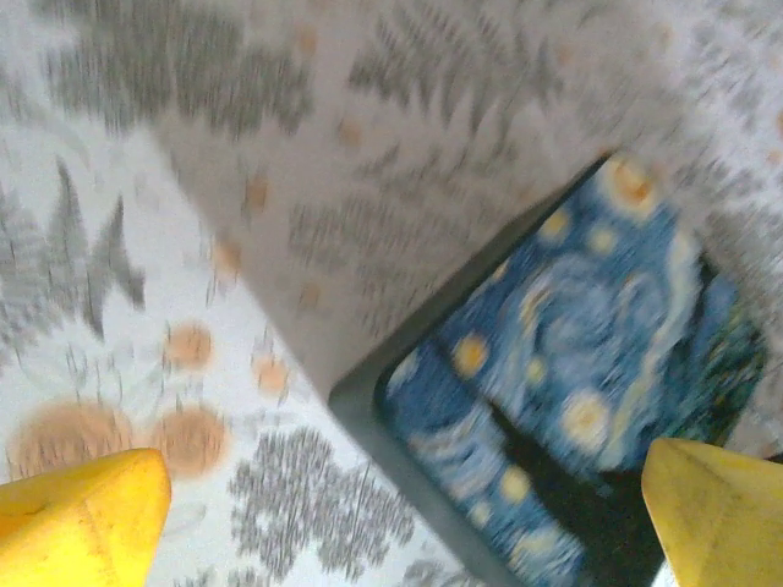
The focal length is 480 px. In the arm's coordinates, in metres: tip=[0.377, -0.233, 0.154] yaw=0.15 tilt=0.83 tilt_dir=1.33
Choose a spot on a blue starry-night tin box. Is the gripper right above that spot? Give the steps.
Blue starry-night tin box: pixel (589, 339)
Where the gripper would land: (289, 453)
Offset right in the picture ≈ 0.102 m
Offset up in the picture ≈ 0.042 m
Picture right, in the arm's axes = (cos(yaw), sin(yaw)) = (cos(0.15), sin(0.15)) = (0.989, 0.149)
Picture up, in the arm's axes = (-sin(yaw), cos(yaw)) = (-0.149, 0.989)
Move = offset right × picture right + offset up × picture up = 0.102 × (0.989, 0.149) + 0.042 × (-0.149, 0.989) = (0.095, 0.057) m
Goal = tip + move = (0.377, -0.233) + (0.095, 0.057) = (0.472, -0.176) m
Length of the move = √(0.095² + 0.057²) = 0.111 m
Lined up (within 0.02 m)? 0.111 ≥ 0.02, so no
